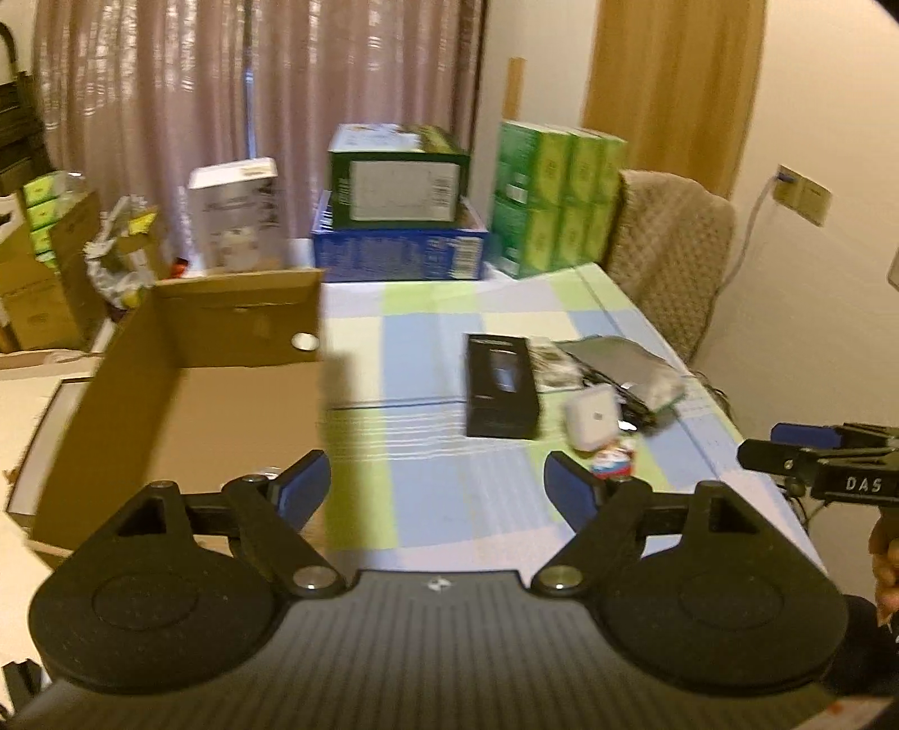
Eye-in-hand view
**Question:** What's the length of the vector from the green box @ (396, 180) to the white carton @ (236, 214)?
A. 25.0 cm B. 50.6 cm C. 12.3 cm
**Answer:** A. 25.0 cm

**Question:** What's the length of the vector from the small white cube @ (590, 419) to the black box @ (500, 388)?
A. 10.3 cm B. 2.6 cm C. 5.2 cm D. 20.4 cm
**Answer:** A. 10.3 cm

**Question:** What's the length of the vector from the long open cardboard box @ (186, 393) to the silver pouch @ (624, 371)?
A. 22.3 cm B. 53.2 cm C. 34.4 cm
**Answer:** B. 53.2 cm

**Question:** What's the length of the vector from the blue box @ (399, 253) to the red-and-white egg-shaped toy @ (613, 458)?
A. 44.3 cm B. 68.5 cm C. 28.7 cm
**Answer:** A. 44.3 cm

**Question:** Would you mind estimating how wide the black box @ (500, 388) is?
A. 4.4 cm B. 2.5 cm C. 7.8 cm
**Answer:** C. 7.8 cm

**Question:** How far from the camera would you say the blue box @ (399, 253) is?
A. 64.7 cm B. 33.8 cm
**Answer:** A. 64.7 cm

